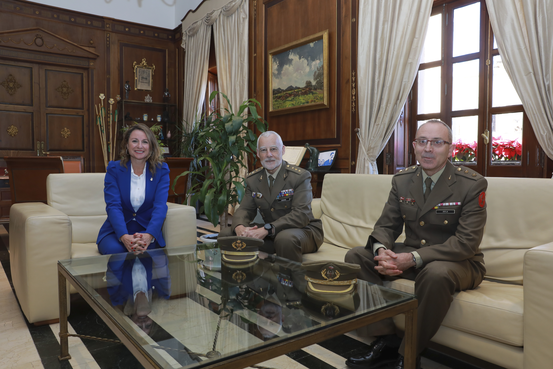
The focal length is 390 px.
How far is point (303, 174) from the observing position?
2479 millimetres

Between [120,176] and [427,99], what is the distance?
110 inches

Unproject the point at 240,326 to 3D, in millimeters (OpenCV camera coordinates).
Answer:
(-100, 387, 1058)

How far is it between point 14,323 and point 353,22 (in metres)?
3.76

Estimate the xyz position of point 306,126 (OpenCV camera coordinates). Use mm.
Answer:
(362, -690, 4613)

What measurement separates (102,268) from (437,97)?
314 cm

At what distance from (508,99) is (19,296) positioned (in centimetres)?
366

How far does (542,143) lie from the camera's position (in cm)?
264

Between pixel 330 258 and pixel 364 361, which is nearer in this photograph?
pixel 364 361

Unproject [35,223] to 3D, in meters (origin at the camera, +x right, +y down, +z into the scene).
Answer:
(-1.26, 0.21, 2.01)

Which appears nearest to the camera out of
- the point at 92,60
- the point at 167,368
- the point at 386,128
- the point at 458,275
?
the point at 167,368

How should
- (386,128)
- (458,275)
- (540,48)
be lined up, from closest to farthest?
(458,275)
(540,48)
(386,128)

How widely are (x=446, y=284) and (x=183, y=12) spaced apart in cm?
718

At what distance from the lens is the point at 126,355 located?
5.67ft

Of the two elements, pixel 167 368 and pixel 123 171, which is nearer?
pixel 167 368

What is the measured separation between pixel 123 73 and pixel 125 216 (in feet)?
17.6

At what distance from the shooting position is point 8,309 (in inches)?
91.3

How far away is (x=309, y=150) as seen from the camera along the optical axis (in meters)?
4.10

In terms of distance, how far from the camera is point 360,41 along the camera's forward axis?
3820 mm

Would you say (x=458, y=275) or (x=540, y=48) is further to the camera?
(x=540, y=48)

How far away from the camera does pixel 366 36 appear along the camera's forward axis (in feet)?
12.4

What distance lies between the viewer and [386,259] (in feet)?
5.52

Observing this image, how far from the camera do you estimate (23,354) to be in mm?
1748
